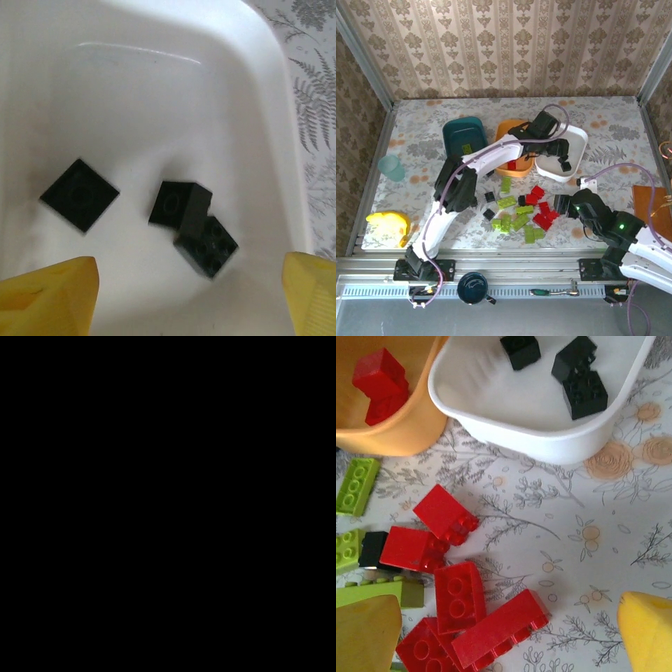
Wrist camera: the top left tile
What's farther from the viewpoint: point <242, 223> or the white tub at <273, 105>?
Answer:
point <242, 223>
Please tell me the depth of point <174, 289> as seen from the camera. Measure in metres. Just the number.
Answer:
0.190
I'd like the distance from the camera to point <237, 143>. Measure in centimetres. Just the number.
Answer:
21.5
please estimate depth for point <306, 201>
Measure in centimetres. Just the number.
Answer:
16.2
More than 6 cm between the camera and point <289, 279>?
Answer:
Yes.
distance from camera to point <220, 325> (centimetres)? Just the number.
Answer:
19.7
